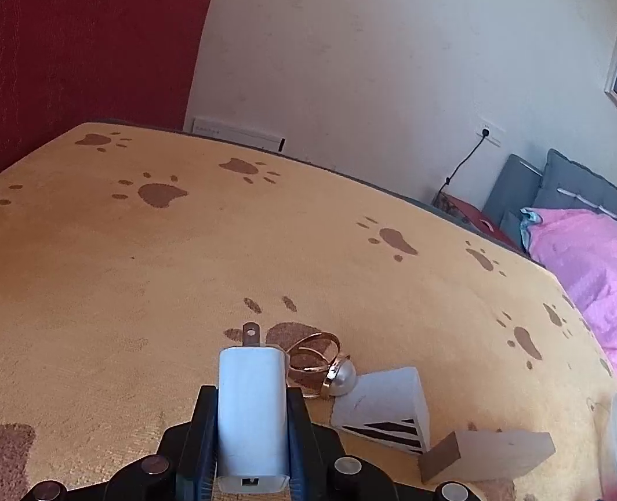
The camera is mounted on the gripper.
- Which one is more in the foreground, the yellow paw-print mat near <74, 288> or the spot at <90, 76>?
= yellow paw-print mat near <74, 288>
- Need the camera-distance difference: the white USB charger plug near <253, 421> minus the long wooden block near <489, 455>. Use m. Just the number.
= -0.040
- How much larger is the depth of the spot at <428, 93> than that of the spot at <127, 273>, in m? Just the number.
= 1.285
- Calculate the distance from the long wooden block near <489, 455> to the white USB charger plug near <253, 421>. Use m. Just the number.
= 0.119
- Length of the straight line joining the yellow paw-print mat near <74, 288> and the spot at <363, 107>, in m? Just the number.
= 1.532
